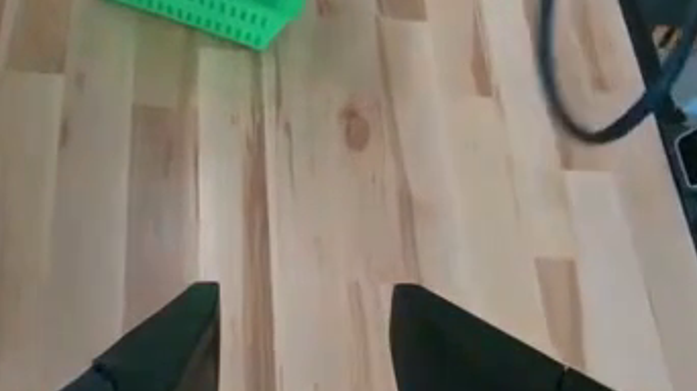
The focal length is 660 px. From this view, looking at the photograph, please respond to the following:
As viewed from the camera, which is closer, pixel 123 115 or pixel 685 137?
pixel 123 115

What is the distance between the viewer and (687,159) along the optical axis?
0.517 metres

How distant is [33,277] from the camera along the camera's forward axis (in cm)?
35.1

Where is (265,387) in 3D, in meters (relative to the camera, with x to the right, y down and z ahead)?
(-0.048, 0.110, 0.372)

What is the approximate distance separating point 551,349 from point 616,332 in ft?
0.171

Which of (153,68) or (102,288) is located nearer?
(102,288)

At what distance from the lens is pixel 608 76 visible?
21.96 inches

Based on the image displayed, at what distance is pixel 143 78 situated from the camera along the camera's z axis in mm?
422

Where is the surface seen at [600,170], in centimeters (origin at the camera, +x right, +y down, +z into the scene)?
(18.3, -1.9, 51.6)

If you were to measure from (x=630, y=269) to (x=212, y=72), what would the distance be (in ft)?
1.050

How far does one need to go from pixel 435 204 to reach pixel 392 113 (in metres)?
0.073

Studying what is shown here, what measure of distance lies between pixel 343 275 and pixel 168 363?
0.344m

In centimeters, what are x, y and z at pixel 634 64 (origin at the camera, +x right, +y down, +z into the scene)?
(23.0, -10.7, 57.3)

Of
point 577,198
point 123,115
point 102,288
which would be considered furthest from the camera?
point 577,198

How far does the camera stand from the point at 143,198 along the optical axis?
39.1 cm

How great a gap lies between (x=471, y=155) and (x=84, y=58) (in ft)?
0.901

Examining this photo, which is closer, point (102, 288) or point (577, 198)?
point (102, 288)

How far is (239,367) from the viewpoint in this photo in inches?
14.60

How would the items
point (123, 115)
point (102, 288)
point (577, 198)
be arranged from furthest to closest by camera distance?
point (577, 198) → point (123, 115) → point (102, 288)

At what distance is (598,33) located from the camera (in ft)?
1.885

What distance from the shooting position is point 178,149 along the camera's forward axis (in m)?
0.411

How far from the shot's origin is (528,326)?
0.443m

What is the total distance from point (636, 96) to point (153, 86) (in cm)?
37.9
